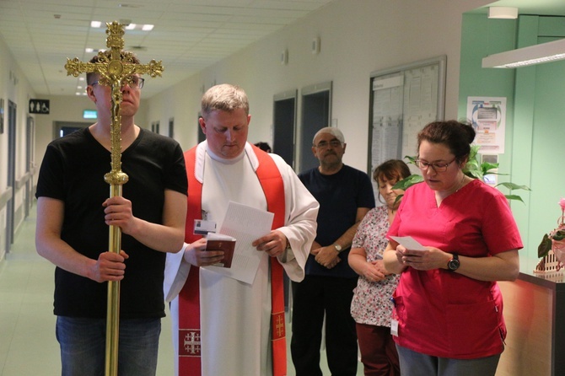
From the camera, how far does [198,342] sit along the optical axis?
3062mm

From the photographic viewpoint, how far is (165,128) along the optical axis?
19.5 meters

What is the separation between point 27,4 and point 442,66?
4.88 m

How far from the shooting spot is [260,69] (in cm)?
1009

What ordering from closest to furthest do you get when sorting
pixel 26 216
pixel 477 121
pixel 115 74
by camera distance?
1. pixel 115 74
2. pixel 477 121
3. pixel 26 216

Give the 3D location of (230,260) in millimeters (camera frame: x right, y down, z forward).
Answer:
(-196, 276, 2877)

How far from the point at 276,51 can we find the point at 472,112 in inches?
188

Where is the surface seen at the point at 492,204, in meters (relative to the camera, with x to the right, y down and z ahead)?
(0.79, 0.06, 2.86)

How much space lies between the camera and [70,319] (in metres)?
2.33

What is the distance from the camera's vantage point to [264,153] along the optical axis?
129 inches

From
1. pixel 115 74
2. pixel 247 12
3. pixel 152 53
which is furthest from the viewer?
pixel 152 53

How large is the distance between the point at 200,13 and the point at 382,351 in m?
5.11

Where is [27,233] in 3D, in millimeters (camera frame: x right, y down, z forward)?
(-4669, 826, 13906)

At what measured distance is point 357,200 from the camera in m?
4.90

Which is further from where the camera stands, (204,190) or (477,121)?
(477,121)

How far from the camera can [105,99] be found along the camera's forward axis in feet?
7.51

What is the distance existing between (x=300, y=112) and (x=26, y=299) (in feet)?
11.4

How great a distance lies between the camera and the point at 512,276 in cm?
288

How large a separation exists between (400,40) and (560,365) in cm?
309

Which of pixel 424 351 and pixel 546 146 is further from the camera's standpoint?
pixel 546 146

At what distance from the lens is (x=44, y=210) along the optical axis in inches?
90.4

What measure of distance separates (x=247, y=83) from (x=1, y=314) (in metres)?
5.04

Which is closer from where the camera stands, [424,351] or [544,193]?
[424,351]
